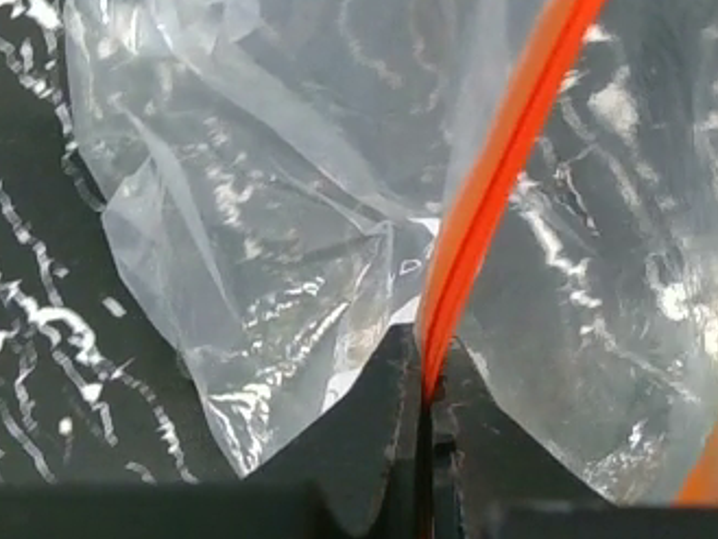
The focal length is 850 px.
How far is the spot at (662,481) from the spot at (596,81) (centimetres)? Roughly 15.8 centimetres in a straight line.
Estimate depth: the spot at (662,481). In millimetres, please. I'd say 328 millimetres.
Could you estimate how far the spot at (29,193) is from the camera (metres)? 0.375 metres or so.
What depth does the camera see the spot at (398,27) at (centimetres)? The spot at (398,27) sits about 32.7 centimetres away.
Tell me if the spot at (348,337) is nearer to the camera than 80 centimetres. Yep
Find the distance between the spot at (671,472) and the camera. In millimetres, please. Somewhere near 327 millimetres.
